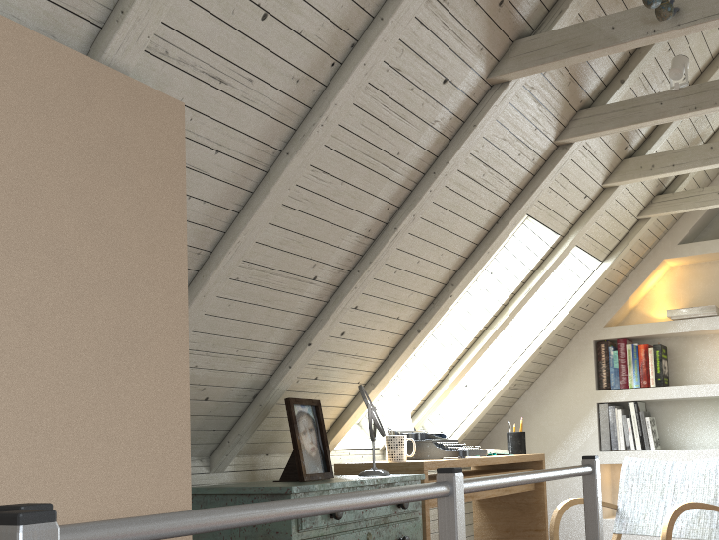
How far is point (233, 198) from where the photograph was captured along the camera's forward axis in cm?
212

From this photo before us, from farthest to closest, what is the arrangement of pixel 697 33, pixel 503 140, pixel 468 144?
pixel 697 33 → pixel 503 140 → pixel 468 144

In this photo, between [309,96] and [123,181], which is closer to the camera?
[123,181]

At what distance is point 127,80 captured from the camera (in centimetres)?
162

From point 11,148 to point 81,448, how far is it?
482 mm

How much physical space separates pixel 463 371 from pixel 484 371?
0.59 metres

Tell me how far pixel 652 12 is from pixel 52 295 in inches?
65.8

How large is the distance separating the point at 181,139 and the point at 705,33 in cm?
227

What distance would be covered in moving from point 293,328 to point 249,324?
21cm

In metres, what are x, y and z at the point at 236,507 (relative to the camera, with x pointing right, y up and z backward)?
(-0.12, -0.24, -0.85)

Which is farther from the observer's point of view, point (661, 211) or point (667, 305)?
point (667, 305)

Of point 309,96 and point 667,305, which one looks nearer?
point 309,96

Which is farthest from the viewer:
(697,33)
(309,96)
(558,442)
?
(558,442)

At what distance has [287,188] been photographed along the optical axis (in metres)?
2.16

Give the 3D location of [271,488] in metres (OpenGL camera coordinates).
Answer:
(-0.24, -0.59, -2.30)

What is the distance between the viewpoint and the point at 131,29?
5.23ft

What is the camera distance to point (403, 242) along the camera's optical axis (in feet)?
9.13

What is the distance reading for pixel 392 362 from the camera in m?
3.24

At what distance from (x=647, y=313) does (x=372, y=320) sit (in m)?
2.24

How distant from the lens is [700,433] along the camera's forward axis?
4.39 metres

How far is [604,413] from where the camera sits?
4.47 metres

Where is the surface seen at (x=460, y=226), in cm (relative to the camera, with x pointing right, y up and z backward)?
(34, 14, -296)

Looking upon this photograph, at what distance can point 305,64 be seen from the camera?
1995mm
